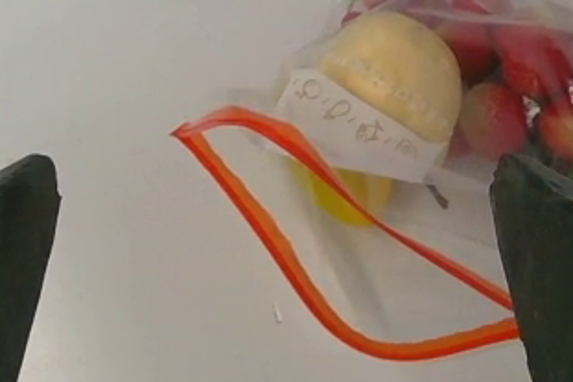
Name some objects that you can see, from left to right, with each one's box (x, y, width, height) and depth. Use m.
yellow lemon: [291, 161, 103, 64]; 0.398 m
round yellow fruit: [300, 11, 162, 214]; 0.350 m
red fruit: [431, 17, 66, 68]; 0.383 m
red fruit: [459, 83, 70, 78]; 0.372 m

